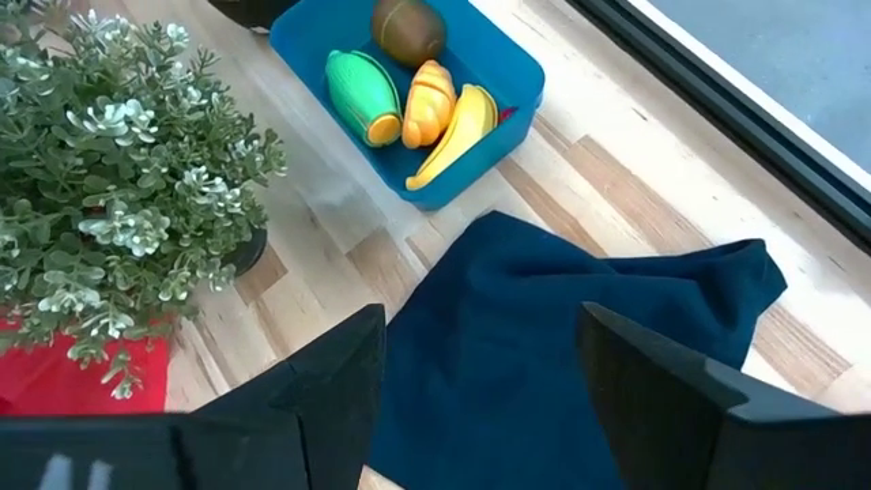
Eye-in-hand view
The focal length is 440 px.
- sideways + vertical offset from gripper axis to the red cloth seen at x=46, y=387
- Adjust 0.314 m left and 0.162 m down.
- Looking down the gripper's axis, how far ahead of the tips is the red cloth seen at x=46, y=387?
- I'd say 0.177 m.
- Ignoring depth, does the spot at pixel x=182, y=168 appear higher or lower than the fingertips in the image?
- The spot at pixel x=182, y=168 is higher in the image.
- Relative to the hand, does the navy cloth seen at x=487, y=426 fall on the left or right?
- Right.
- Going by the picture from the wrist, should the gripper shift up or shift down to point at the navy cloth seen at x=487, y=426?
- Shift down, then it points at the navy cloth seen at x=487, y=426.
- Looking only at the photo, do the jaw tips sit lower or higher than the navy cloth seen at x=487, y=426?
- The jaw tips are higher in the photo.
